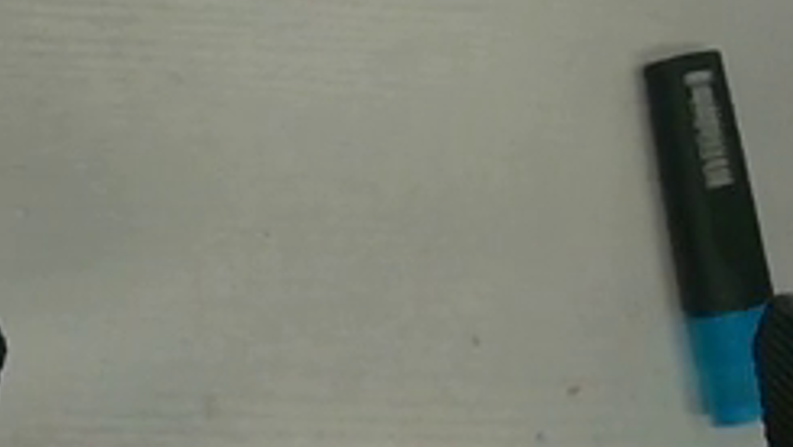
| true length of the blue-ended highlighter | 104 mm |
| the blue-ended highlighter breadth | 26 mm |
